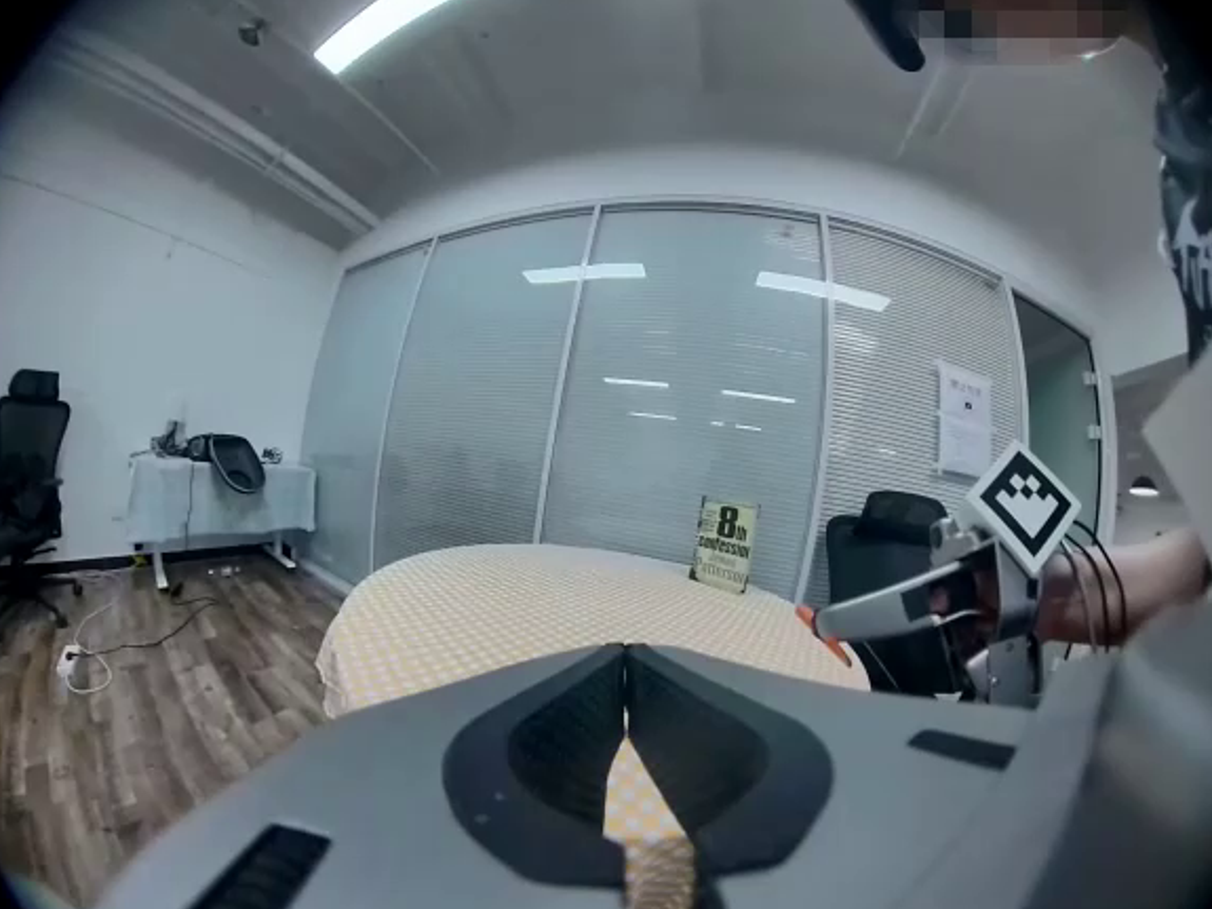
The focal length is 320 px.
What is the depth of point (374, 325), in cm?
167.2
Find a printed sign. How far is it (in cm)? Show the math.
Position in the image: (724, 551)
Edge pixels: (697, 542), (751, 550)
Apparent span = sqrt((751 - 697)^2 + (550 - 542)^2) = 55 px
Real span: about 15.3 cm
Depth = focal length * real span / apparent span = 320 * 15.3 / 55 = 89.0 cm
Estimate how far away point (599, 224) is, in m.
1.323
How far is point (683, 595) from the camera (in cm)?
75.0
